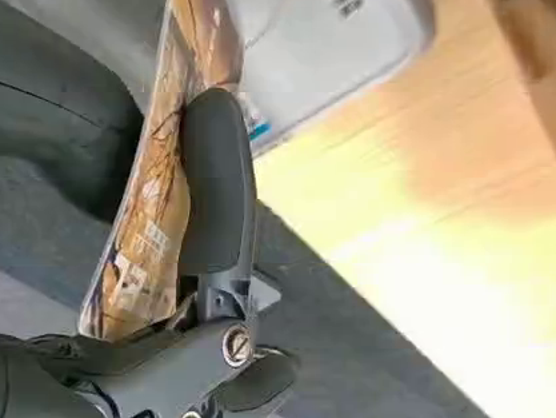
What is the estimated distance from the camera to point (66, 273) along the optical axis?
4.774 ft

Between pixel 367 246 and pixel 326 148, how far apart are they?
6.5cm

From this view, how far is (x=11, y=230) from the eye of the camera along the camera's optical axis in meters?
1.319

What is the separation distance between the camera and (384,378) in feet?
6.666

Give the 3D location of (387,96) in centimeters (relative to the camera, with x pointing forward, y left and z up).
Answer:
(21.6, -3.7, 4.0)

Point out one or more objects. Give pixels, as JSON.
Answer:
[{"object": "orange-printed card", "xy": [166, 154]}]

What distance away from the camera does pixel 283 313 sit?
66.37 inches

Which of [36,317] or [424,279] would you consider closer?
[424,279]

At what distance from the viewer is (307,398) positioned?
2.110m

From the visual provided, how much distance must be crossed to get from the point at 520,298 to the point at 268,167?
0.169 meters

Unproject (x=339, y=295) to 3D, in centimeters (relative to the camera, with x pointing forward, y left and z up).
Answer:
(164.8, -16.1, -24.2)

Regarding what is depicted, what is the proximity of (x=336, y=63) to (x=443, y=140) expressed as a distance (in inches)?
3.39

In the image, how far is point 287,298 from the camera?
1634 mm

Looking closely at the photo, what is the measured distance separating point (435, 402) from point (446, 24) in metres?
2.201

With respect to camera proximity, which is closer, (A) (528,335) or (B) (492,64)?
(B) (492,64)

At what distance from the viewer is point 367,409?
2.220 meters

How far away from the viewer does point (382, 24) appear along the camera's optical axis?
157 mm

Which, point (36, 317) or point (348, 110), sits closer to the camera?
point (348, 110)
